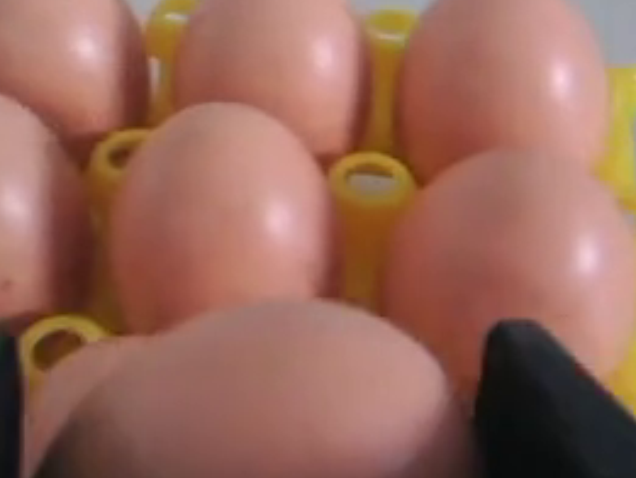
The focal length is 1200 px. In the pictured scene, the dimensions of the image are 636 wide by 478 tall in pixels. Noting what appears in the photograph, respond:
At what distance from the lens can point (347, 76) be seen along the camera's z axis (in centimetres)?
24.2

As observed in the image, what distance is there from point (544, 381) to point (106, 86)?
0.537ft

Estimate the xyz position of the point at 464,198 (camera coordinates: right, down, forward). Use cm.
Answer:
(2.5, -0.7, 20.9)

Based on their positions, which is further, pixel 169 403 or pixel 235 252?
pixel 235 252

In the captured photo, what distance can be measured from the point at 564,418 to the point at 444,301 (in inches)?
4.27

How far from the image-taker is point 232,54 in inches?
9.30

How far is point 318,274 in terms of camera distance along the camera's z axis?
0.215 m

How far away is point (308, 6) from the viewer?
0.787ft

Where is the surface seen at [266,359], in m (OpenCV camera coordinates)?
(-0.004, 0.010, 0.101)

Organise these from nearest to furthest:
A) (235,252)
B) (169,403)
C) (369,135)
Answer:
(169,403)
(235,252)
(369,135)

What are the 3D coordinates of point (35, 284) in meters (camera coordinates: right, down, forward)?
(-0.052, 0.008, 0.221)

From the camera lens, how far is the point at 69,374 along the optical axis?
0.185 m

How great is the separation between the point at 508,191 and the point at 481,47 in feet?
0.132

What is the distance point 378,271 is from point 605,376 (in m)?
0.045

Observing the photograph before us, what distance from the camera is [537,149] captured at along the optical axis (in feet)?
0.744

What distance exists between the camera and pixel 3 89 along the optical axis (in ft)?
0.777

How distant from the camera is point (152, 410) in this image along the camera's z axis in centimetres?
9.9

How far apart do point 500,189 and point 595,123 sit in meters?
0.043

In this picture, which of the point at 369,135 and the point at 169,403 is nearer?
the point at 169,403

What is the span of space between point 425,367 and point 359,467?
0.044 ft

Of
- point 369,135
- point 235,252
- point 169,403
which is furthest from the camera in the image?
point 369,135

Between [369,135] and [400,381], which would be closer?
[400,381]

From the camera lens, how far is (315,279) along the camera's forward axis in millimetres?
215
